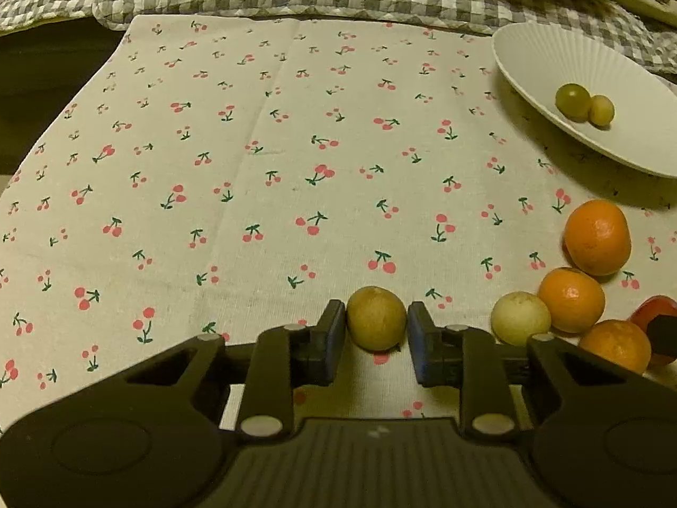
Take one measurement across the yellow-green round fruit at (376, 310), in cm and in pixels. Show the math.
Actual span ≈ 2.9 cm
Edge pixels: (376, 286), (376, 354)
Span in the image = 354 - 286 = 68 px
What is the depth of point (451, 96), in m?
0.283
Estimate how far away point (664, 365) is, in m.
0.157
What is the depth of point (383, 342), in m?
0.155
